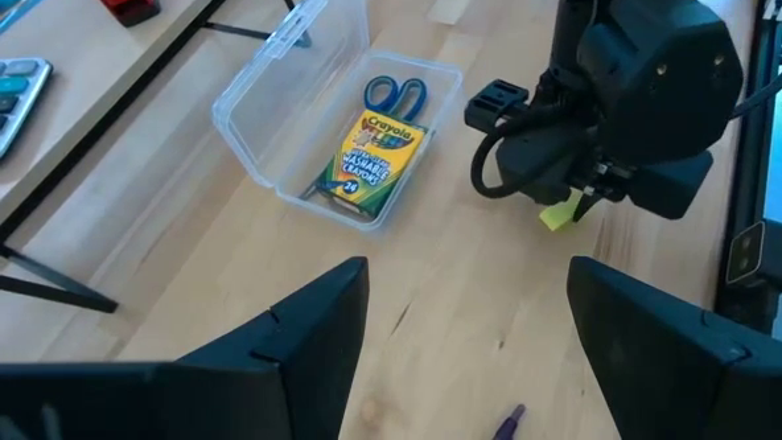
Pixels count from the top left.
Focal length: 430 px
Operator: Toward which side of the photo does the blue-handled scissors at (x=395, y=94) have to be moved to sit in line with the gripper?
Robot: right
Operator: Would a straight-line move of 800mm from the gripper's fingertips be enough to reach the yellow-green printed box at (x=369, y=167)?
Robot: yep
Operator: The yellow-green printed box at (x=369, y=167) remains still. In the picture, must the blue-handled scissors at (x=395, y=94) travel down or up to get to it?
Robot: down
